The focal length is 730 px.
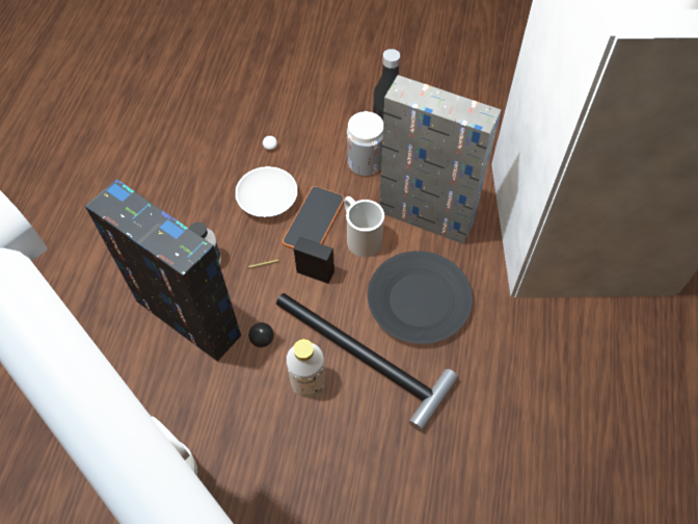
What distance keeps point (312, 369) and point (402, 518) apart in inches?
10.40

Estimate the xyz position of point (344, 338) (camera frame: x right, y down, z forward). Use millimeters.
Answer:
(-8, 129, 1243)

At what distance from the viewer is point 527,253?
1.183 meters

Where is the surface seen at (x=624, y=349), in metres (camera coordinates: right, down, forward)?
(0.478, 0.152, 1.254)

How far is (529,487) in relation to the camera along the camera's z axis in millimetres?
1136

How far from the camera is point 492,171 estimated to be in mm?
1455

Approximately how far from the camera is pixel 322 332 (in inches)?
49.44

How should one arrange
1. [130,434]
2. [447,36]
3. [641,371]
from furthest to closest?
[447,36] → [641,371] → [130,434]

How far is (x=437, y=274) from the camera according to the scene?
1.326 meters

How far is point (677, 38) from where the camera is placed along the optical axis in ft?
2.606

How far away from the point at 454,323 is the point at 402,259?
15.6cm

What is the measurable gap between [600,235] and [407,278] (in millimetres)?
354

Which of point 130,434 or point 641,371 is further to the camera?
point 641,371

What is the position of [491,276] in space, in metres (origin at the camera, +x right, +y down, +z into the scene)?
(0.261, 0.026, 1.332)

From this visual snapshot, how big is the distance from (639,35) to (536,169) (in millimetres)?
341

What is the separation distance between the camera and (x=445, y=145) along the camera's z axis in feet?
3.824

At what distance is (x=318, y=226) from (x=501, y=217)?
347mm

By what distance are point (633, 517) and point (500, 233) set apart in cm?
54.2

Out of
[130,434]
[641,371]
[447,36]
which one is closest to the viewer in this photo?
[130,434]

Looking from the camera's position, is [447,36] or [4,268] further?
[447,36]

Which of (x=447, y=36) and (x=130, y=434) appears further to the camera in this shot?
(x=447, y=36)

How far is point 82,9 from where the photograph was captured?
1.703 m

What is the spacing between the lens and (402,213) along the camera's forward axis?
137.4cm
